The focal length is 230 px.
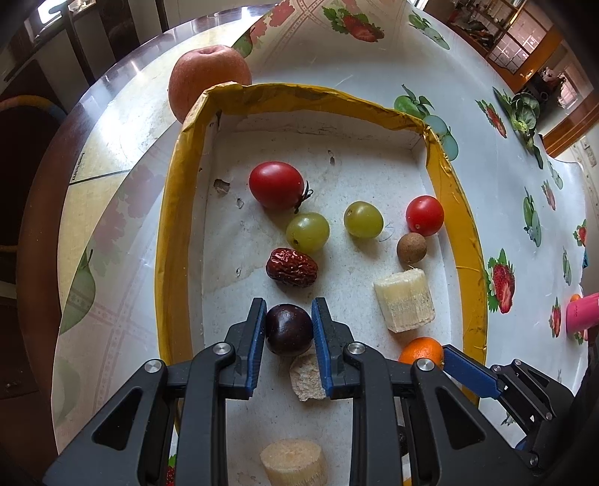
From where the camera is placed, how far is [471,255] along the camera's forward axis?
0.128 meters

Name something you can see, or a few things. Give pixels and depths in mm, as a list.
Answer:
- wrinkled red date (291, 267): 125 mm
- apple (208, 80): 121 mm
- rough beige chunk (305, 377): 112 mm
- green grape (307, 232): 129 mm
- large red tomato (276, 184): 128 mm
- dark plum (289, 329): 107 mm

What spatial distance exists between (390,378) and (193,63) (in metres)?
0.203

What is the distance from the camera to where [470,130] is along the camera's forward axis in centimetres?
19.8

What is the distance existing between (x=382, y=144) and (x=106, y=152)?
0.289 m

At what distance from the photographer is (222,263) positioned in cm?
13.6

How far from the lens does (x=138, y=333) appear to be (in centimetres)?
12.1

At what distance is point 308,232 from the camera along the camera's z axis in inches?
5.09

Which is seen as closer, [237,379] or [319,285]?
[237,379]

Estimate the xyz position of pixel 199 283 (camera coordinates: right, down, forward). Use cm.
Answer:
(-5.2, 2.2, 12.8)

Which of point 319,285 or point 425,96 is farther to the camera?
point 425,96

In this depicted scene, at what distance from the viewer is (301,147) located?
0.541 ft

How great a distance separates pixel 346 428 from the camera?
116 mm

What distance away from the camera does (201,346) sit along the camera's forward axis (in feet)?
0.380

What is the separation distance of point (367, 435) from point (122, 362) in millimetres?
149

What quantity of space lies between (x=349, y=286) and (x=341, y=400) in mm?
77

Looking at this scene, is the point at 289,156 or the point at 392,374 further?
the point at 289,156

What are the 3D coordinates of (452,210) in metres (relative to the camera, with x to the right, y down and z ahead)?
(0.129, -0.028, 0.145)
